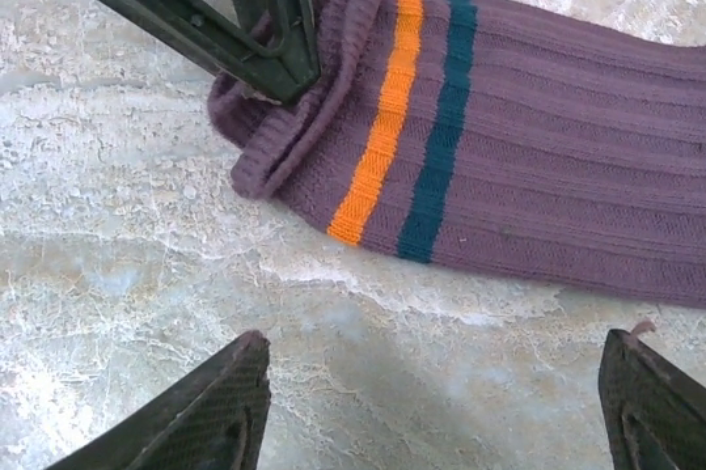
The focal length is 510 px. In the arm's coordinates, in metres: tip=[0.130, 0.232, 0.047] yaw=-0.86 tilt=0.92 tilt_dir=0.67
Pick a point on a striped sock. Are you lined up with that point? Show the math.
Striped sock: pixel (576, 173)
Spot straight below the gripper: (426, 379)
Error right in the picture: about 0.043 m
Error up in the picture: about 0.055 m
Picture right, in the arm's axes = (cos(yaw), sin(yaw)) = (cos(-0.86), sin(-0.86)) = (0.652, -0.758)
Picture up, in the arm's axes = (-sin(yaw), cos(yaw)) = (0.758, 0.652)
Move = error right * picture right + error up * picture up = 0.043 * (0.652, -0.758) + 0.055 * (0.758, 0.652) = (0.070, 0.003) m
Goal = tip + move = (0.130, 0.232) + (0.070, 0.003) = (0.200, 0.235) m
Length of the move = sqrt(0.070^2 + 0.003^2) = 0.070 m
Lined up (within 0.02 m)? 0.070 >= 0.02, so no
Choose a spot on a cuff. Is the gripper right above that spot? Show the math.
Cuff: pixel (282, 140)
Spot straight below the gripper: (426, 379)
Error right in the picture: about -0.040 m
Error up in the picture: about 0.061 m
Picture right, in the arm's axes = (cos(yaw), sin(yaw)) = (cos(-0.86), sin(-0.86)) = (0.652, -0.758)
Picture up, in the arm's axes = (-sin(yaw), cos(yaw)) = (0.758, 0.652)
Move = error right * picture right + error up * picture up = -0.040 * (0.652, -0.758) + 0.061 * (0.758, 0.652) = (0.020, 0.070) m
Goal = tip + move = (0.130, 0.232) + (0.020, 0.070) = (0.150, 0.302) m
Length of the move = sqrt(0.020^2 + 0.070^2) = 0.073 m
Lined up (within 0.02 m)? 0.073 >= 0.02, so no
